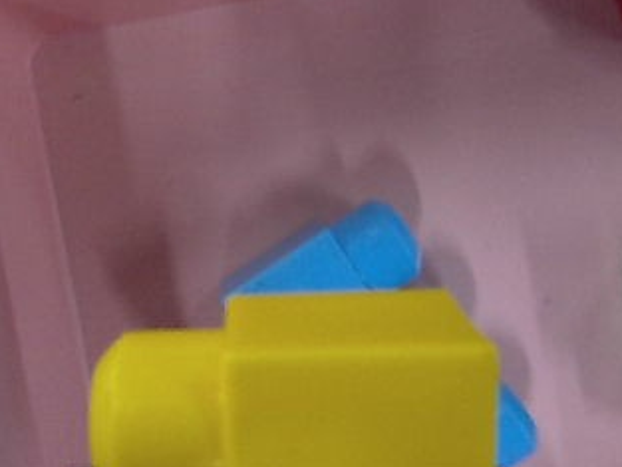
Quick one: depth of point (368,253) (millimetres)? Around 269 millimetres.
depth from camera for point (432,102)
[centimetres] Around 30.1 centimetres.
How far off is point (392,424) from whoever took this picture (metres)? Around 0.129 metres.
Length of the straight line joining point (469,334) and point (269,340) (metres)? Around 0.028 metres.
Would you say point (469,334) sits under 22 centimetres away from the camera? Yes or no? Yes.
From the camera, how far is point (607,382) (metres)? Around 0.318 metres.
